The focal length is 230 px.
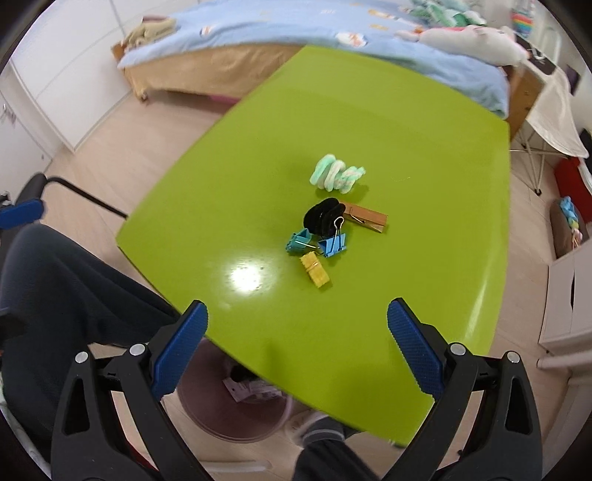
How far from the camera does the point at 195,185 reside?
24.9 centimetres

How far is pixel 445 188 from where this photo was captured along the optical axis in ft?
0.738

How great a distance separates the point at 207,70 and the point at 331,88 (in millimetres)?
652

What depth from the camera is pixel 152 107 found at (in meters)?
1.068

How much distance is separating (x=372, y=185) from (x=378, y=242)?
2.60 inches

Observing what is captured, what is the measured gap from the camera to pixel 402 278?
18.9cm

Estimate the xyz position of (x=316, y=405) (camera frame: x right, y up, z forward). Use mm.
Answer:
(17, -136, 150)

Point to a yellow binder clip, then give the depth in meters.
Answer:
[316,273], 0.179 meters

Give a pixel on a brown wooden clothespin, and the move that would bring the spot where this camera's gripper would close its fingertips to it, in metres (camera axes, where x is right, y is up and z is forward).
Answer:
[366,217], offset (0.063, 0.057, 0.073)

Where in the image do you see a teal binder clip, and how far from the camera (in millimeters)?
[298,242], 189 millimeters

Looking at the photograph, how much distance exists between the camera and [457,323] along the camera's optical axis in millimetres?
167

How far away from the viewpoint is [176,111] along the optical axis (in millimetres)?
986

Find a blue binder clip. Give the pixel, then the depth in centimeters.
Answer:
(335,244), 19.2 centimeters

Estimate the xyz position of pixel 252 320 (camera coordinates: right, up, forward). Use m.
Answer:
(-0.037, -0.069, 0.184)

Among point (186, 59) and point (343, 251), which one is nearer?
point (343, 251)

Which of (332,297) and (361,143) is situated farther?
(361,143)

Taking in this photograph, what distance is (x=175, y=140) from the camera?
2.876 ft

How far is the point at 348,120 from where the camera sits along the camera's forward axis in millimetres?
276

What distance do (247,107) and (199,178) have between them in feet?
0.490

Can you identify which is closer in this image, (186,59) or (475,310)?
(475,310)

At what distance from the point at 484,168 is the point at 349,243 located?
254 millimetres
